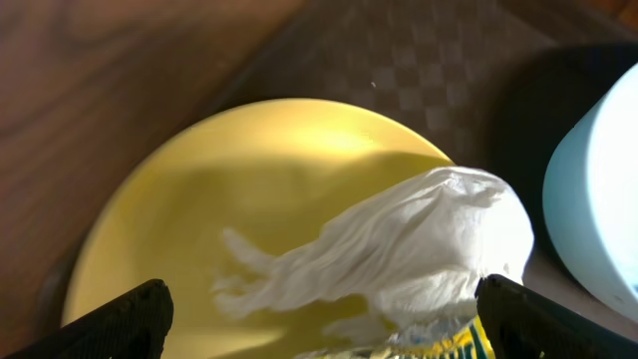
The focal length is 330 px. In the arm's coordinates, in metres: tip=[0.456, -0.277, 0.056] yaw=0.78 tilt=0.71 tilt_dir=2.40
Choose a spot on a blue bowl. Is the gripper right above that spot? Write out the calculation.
Blue bowl: at (590, 187)
Where the gripper would land: (322, 286)
Error right in the picture ≈ 0.089 m
Error up in the picture ≈ 0.033 m
Picture right, in the arm's axes = (cos(yaw), sin(yaw)) = (cos(0.78), sin(0.78)) = (0.711, 0.703)
Picture up, in the arm's axes = (-sin(yaw), cos(yaw)) = (-0.703, 0.711)
Move = error right * picture right + error up * picture up = 0.089 * (0.711, 0.703) + 0.033 * (-0.703, 0.711) = (0.040, 0.086) m
New position = tip + move = (0.456, -0.277) + (0.040, 0.086) = (0.496, -0.191) m
Distance to move = sqrt(0.040^2 + 0.086^2) = 0.095 m
Lined up (within 0.02 m)? 0.095 >= 0.02, so no
